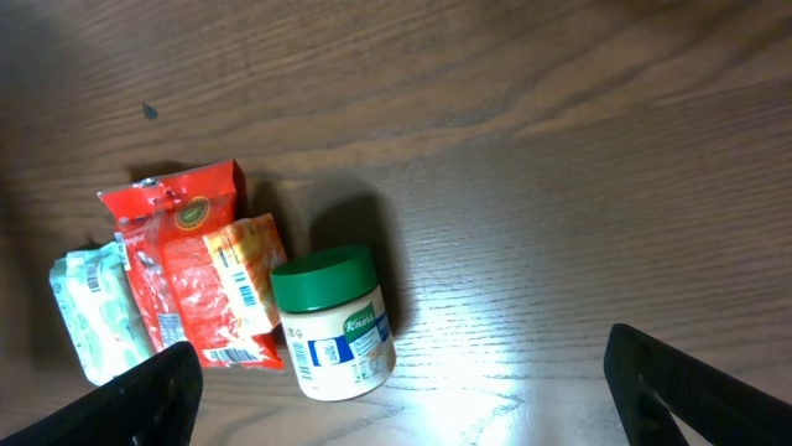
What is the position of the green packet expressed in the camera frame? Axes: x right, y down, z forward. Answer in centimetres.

(-25.6, 5.3, 33.6)

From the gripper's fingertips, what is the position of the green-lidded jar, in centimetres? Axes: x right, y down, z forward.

(-3.8, 0.2, 13.7)

